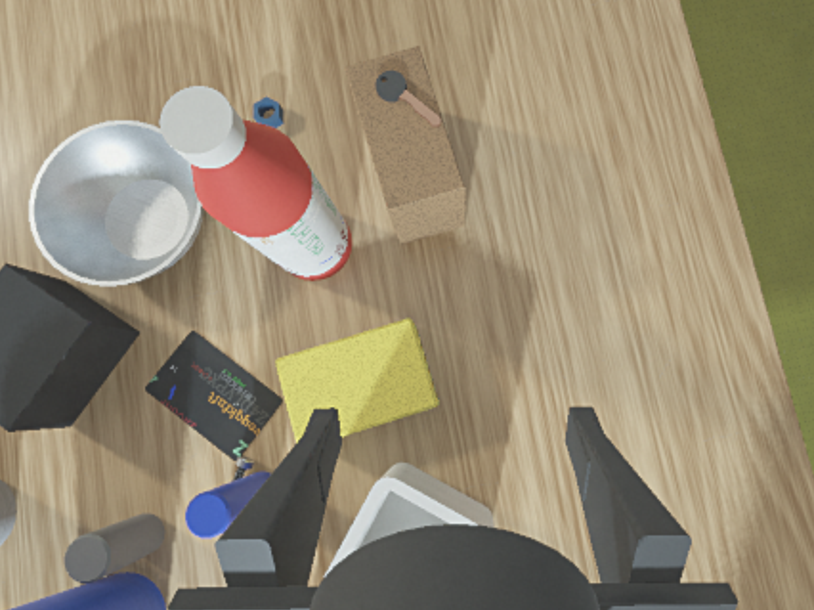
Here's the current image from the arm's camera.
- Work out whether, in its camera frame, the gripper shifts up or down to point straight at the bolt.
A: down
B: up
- A
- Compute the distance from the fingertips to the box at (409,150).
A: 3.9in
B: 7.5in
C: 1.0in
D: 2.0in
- B
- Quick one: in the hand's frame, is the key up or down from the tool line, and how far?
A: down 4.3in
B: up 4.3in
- B
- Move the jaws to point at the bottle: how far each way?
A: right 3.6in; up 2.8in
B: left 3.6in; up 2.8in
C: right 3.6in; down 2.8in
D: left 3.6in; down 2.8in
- B
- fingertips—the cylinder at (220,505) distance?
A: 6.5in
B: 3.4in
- A
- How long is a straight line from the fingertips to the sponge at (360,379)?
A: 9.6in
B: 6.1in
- B
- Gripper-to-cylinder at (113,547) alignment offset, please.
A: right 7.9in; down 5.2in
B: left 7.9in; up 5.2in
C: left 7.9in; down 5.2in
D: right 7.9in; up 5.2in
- C
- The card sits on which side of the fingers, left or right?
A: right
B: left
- B
